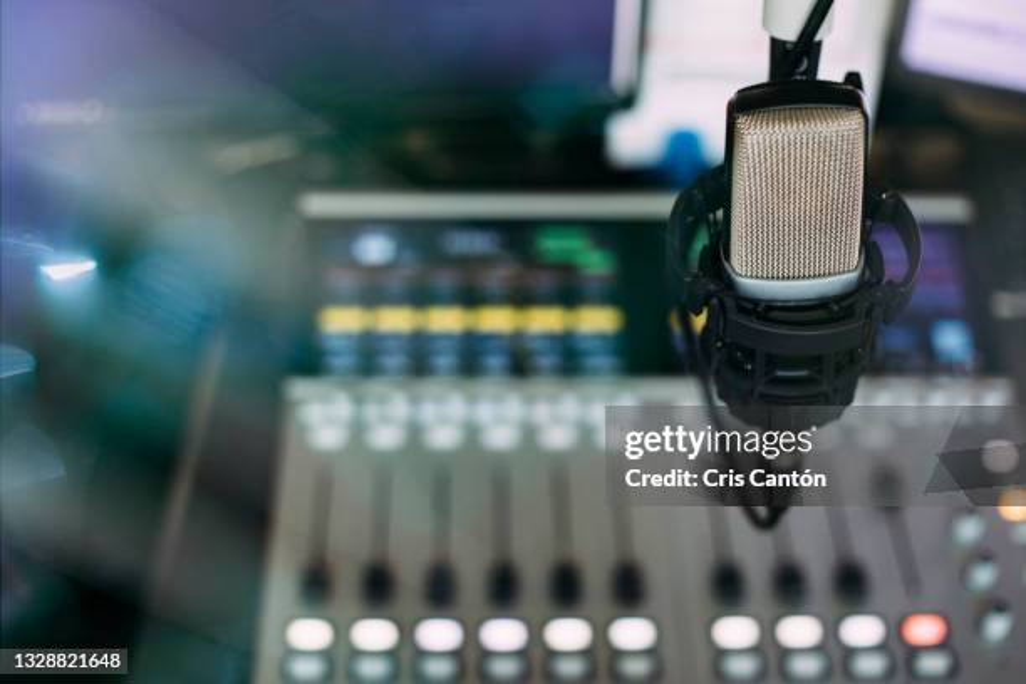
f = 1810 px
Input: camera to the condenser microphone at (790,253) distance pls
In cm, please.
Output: 69.8 centimeters
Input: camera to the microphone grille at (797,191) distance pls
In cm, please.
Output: 69.3 centimeters
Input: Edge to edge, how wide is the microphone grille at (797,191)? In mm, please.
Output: 50 millimeters
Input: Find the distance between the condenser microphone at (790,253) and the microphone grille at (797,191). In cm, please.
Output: 2.4 centimeters
